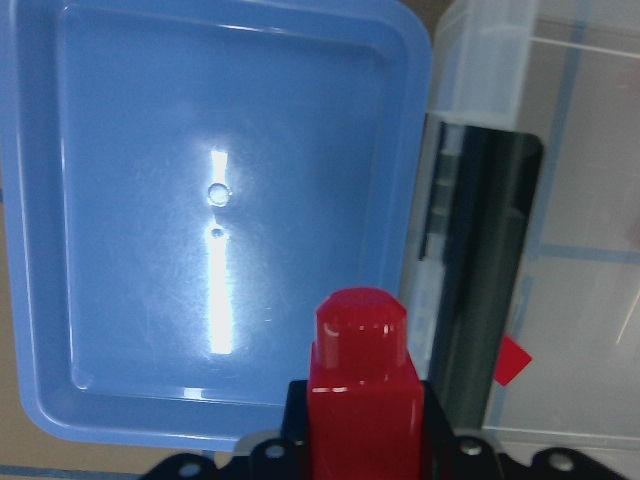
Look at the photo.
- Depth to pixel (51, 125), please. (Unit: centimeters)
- Approximately 30.4 centimeters.
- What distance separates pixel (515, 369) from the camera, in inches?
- Roughly 13.3 inches from the viewpoint.
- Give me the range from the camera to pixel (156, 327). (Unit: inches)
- I'd say 14.0 inches.
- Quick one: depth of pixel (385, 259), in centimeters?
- 32.1 centimeters or so.
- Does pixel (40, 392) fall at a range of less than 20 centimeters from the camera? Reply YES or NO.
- NO
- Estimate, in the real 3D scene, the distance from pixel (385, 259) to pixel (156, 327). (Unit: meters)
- Looks like 0.182 meters.
